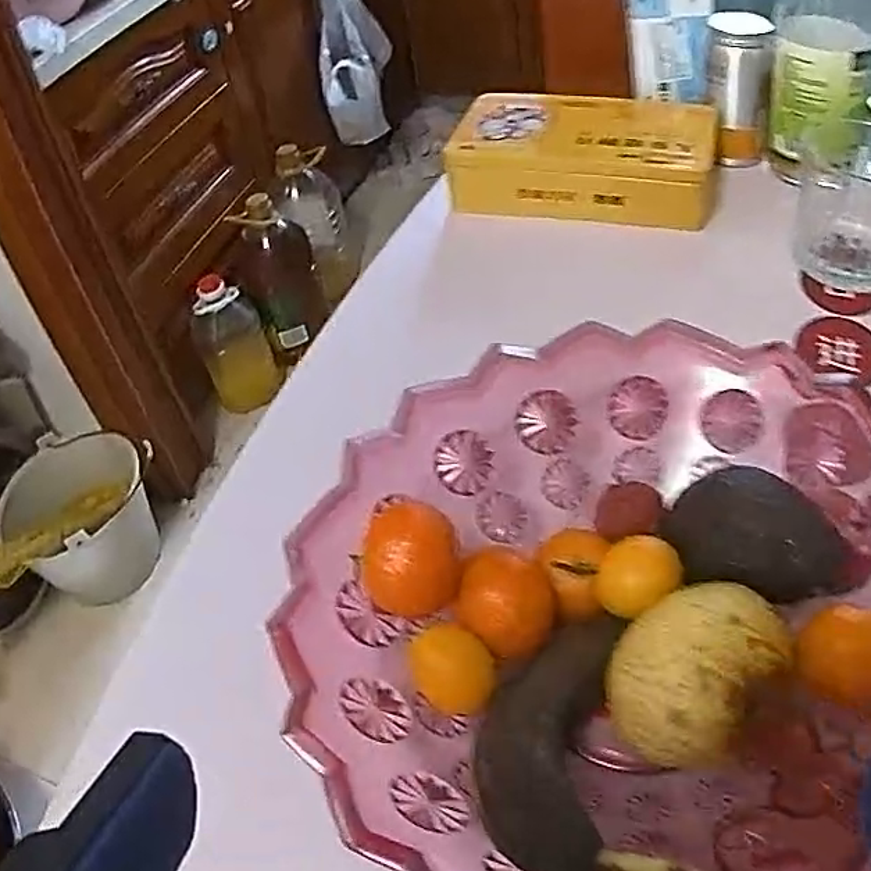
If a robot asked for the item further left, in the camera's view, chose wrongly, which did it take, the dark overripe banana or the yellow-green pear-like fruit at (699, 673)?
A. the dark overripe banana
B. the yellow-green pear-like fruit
B
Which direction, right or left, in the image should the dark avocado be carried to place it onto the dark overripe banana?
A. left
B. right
A
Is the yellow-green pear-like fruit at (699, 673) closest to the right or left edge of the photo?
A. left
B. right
B
